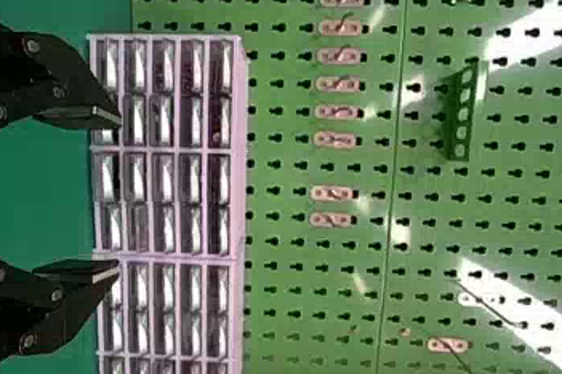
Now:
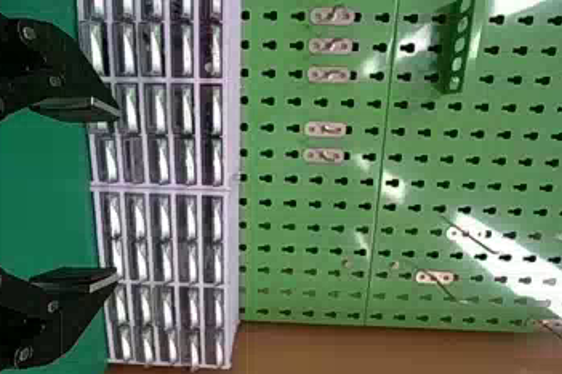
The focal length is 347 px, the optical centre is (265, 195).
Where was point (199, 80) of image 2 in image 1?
[207, 150]
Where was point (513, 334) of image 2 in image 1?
out of view
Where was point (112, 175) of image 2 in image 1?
[116, 242]
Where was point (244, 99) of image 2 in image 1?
[250, 163]
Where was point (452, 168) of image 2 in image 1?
[461, 232]
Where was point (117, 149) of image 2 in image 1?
[122, 217]
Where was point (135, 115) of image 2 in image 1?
[142, 184]
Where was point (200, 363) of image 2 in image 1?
out of view
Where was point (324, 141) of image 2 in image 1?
[330, 205]
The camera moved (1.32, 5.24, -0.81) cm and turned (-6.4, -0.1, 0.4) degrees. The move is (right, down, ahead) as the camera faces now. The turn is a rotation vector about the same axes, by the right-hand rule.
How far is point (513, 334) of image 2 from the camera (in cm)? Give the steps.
Same point in image 1: out of view, so can't triangulate
Depth by eye ≈ 83.4 cm
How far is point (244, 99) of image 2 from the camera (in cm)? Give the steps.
Same point in image 1: (250, 163)
Lens distortion: small
Corrected for the turn = (250, 163) rotated by (6.4, 0.1, -0.4) degrees = (250, 123)
Shift in y = 123 - 99 = 24 px
Pixels from centre = 123 - 195 = -72 px
Depth = (focal length · move down - pixels from centre · move ahead) / shift = (347 · 5.24 - (-72) · (-0.81)) / 24 = (1818.28 - 58.32) / 24 = 1759.96 / 24 = 73.3 cm
